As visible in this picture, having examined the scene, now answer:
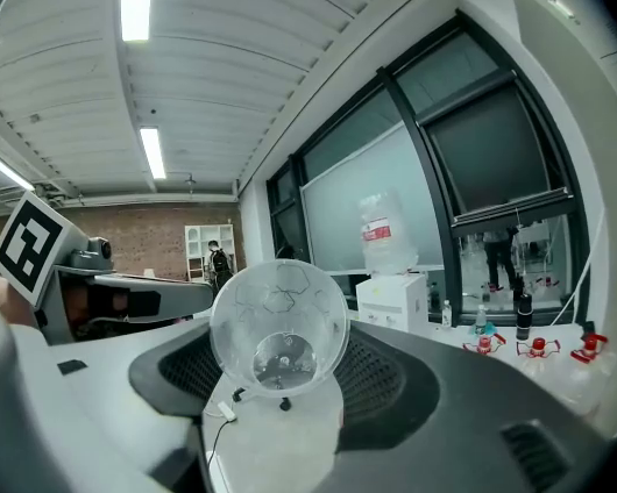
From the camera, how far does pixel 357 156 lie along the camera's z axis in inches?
66.85

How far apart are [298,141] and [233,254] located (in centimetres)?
264.4

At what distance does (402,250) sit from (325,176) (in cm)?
158.4

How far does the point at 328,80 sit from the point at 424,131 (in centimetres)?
103.5

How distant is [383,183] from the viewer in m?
1.520

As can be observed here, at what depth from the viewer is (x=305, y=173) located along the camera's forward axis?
8.397 feet

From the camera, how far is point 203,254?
10.460 ft

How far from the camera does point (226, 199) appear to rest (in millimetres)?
3599

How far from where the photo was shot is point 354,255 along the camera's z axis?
1.920m

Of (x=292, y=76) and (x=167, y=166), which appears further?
(x=167, y=166)

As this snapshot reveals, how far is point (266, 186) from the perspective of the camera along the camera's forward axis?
3307 millimetres

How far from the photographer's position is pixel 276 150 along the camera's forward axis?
2.395 m

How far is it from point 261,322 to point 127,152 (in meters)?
3.287

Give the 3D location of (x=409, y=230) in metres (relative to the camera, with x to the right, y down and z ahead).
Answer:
(0.551, -0.081, 0.910)

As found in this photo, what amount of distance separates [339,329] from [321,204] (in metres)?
2.262

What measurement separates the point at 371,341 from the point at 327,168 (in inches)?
92.96

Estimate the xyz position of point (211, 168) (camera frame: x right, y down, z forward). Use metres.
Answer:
(-1.813, -1.497, 2.820)

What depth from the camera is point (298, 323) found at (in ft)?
0.302

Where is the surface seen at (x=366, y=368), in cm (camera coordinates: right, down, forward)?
(2.7, 5.3, 6.9)

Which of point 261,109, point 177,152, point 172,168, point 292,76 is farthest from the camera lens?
point 172,168

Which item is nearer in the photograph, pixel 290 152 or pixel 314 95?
pixel 314 95

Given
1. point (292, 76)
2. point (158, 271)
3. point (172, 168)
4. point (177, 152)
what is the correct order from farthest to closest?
point (158, 271)
point (172, 168)
point (177, 152)
point (292, 76)

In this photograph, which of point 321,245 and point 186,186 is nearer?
point 321,245
